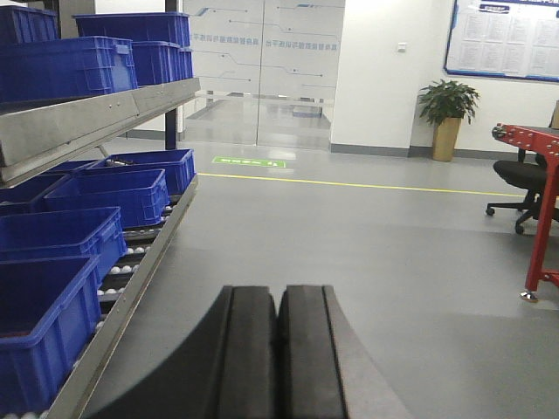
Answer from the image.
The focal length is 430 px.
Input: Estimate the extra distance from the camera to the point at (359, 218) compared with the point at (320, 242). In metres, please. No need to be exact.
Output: 0.4m.
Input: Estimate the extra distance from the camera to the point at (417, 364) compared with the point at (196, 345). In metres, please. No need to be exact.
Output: 1.5m.
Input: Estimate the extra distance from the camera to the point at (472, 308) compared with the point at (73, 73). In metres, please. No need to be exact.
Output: 0.8m.
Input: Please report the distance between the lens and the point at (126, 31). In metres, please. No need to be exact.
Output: 2.0m.
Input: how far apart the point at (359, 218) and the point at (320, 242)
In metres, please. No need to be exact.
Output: 0.6m.
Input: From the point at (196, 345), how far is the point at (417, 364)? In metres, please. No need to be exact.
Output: 1.7m.
